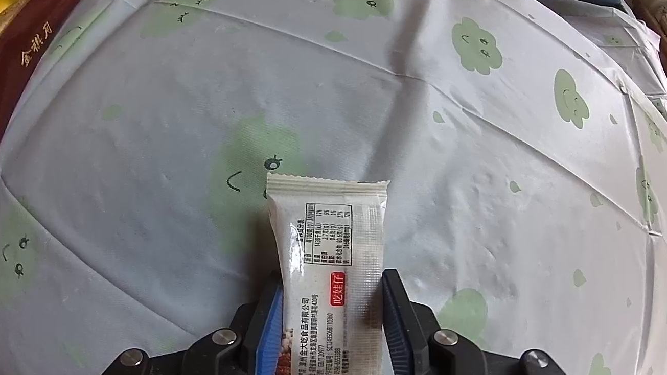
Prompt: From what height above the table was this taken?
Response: roughly 13.0 cm

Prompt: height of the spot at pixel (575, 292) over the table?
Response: roughly 0.0 cm

